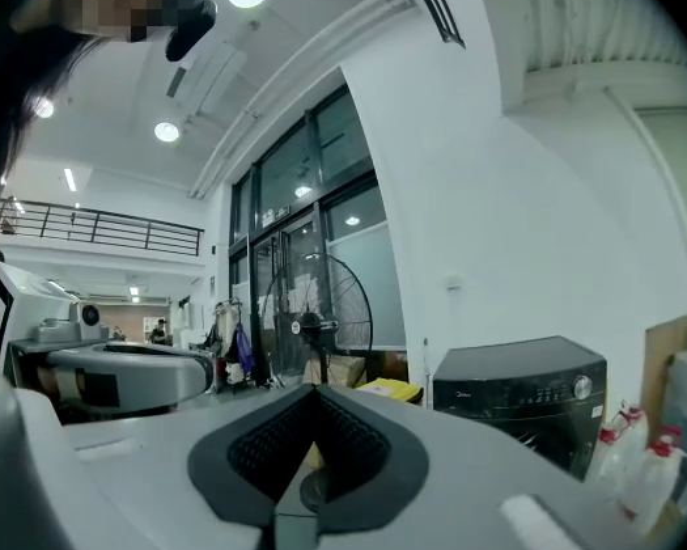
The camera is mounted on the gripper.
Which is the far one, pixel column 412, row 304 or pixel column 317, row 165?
pixel column 317, row 165
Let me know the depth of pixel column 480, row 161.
roughly 3.9 ft
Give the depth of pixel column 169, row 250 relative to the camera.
roughly 11.3 ft
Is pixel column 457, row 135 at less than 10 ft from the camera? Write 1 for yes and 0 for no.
1
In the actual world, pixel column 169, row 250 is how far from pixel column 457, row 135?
roughly 17.3 ft
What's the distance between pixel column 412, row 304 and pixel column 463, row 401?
roughly 2.9 ft
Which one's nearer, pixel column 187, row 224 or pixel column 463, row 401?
pixel column 463, row 401
